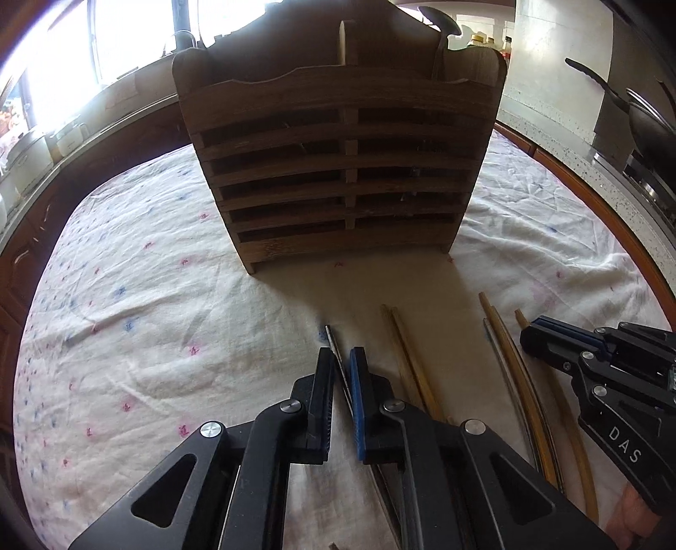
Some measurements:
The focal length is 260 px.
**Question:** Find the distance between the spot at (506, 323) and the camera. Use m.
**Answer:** The spot at (506, 323) sits about 0.139 metres away.

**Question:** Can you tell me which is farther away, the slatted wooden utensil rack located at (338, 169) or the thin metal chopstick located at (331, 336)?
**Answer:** Probably the thin metal chopstick.

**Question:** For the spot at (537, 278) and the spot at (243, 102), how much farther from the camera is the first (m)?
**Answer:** That's about 0.080 metres.

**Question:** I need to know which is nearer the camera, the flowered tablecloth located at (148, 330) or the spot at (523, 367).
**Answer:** The spot at (523, 367), I think.

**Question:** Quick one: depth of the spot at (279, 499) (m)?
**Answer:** I'd say 0.048 metres.

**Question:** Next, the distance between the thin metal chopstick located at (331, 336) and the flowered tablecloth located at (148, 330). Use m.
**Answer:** About 0.123 metres.

